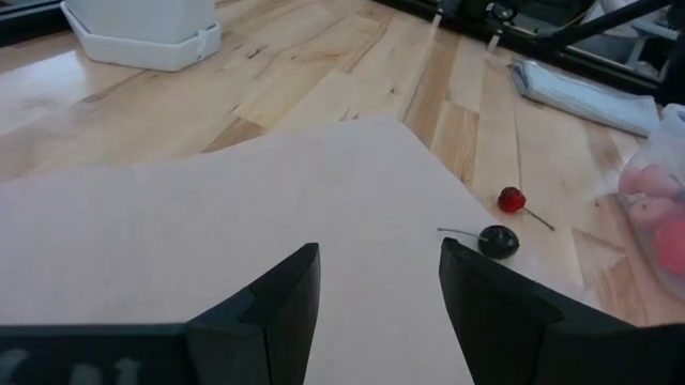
If I rotate the picture 270 degrees clockwise, is the gripper below or above the dark cherry near (498, 241)?
=> below
If the frame stays fixed, which way must the picture move to put the dark cherry near (498, 241) in the centre, left or right?
=> left
